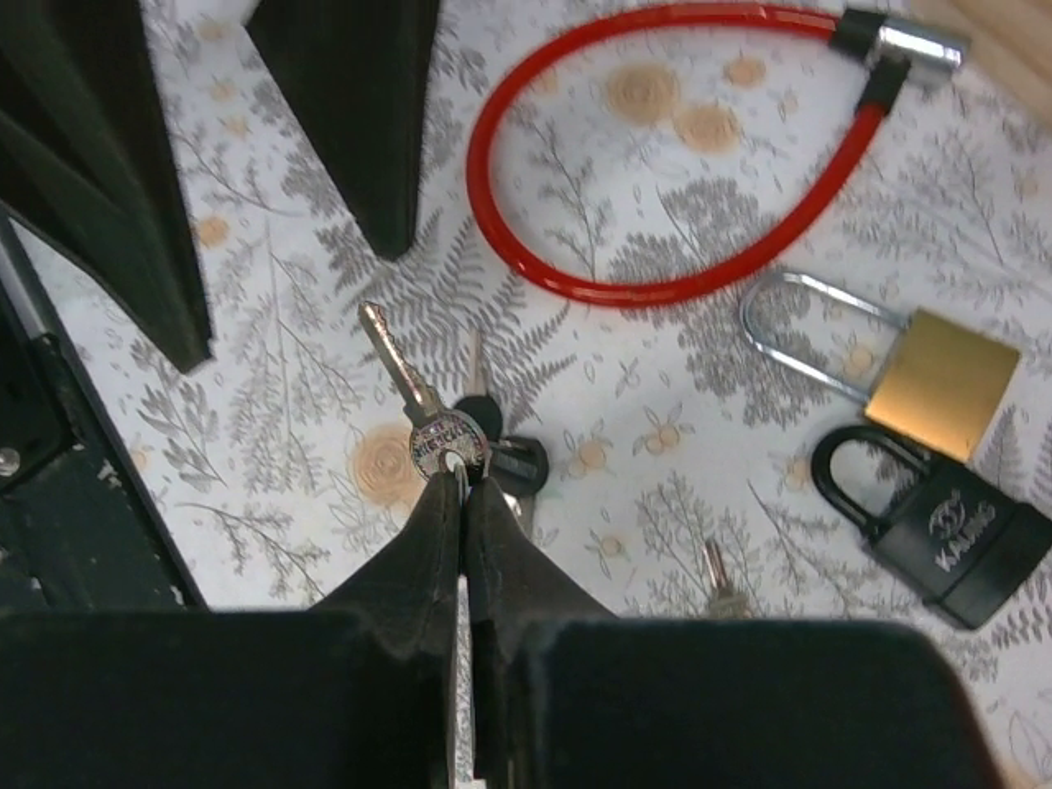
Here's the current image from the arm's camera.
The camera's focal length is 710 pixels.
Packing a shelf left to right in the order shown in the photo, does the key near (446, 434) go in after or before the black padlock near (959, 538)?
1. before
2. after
1
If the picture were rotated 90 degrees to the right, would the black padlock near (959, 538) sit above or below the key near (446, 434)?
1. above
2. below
2
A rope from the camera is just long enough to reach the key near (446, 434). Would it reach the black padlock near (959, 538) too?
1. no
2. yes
1
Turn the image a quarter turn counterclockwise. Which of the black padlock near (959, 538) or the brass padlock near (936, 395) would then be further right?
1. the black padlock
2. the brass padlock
1
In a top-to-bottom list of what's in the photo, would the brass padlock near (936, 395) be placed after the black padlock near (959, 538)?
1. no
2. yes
1
